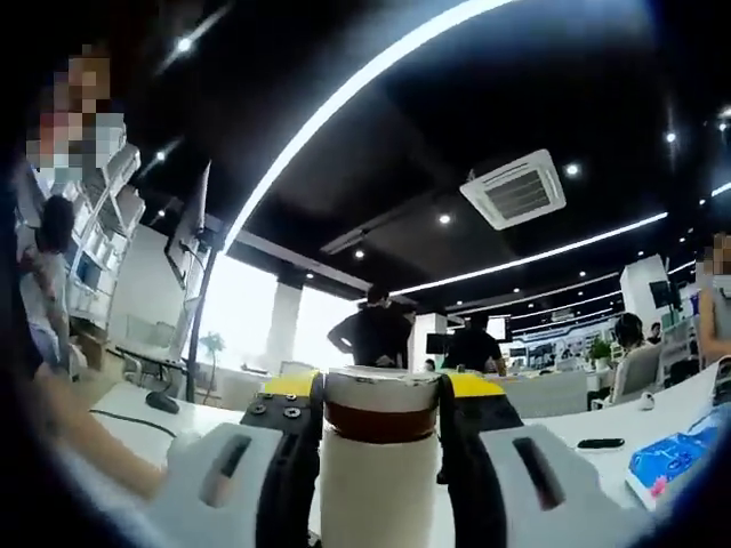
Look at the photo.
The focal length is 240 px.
Guess how far the lid at pixel (382, 402) is from the lens.
A) 0.12 metres B) 0.17 metres C) 0.09 metres D) 0.24 metres
-> C
Pixel (314, 303) nearer to the lens than pixel (563, 403)?
A) No B) Yes
-> A
Estimate depth: pixel (580, 292).
A) 14.37 metres B) 8.22 metres C) 4.70 metres
-> C
From where this photo was taken, how far away is pixel (423, 285)?
A) 5.05 metres B) 7.59 metres C) 11.39 metres
-> A
What is the depth value of pixel (379, 81)?
A) 0.75 metres B) 1.60 metres C) 0.35 metres D) 3.42 metres
-> B
